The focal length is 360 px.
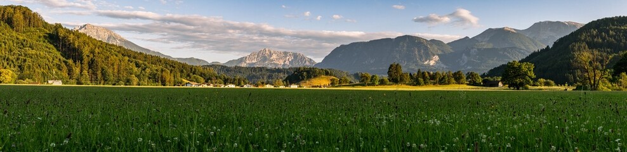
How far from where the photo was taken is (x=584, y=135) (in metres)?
5.49

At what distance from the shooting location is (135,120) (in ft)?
26.0

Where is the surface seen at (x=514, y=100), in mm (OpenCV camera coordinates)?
(10862, 1317, 19562)

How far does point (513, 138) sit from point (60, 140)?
6.25m

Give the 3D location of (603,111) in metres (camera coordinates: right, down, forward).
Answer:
(8.10, 1.00, 10.14)

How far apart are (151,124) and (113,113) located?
3234mm

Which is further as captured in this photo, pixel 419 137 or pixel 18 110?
pixel 18 110

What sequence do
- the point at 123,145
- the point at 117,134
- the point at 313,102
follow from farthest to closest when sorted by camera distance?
the point at 313,102 → the point at 117,134 → the point at 123,145

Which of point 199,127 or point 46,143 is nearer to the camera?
point 46,143

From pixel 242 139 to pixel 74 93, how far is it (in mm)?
26926

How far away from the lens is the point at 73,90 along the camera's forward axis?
3753cm

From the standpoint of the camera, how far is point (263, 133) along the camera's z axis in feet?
18.5

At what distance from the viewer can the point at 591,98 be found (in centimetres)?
1862

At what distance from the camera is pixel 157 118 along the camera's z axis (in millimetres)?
8336

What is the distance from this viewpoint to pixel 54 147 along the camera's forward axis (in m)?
4.48

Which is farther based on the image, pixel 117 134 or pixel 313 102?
pixel 313 102

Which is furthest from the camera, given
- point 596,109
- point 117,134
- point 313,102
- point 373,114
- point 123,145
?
point 313,102

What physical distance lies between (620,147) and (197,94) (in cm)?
2867

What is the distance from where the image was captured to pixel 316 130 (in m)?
6.21

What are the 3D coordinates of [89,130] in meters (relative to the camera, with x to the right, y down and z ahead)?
(-3.61, 0.89, 5.86)

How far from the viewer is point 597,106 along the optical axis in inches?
519

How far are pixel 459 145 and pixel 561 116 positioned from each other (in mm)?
6398

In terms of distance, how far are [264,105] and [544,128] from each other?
9.52 meters
